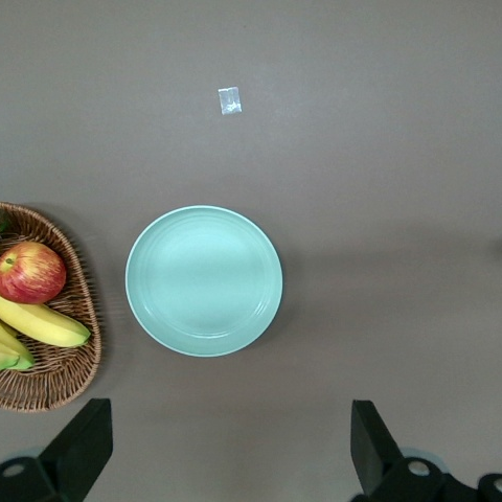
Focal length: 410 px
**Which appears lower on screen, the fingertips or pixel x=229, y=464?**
Pixel x=229, y=464.

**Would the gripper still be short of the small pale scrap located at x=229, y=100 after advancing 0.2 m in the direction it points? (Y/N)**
Y.

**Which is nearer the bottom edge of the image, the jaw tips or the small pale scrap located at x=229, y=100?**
The jaw tips.

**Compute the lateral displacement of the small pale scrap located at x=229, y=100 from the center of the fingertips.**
0.025 m to the left.

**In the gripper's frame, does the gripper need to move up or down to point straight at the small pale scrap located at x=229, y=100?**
Up.

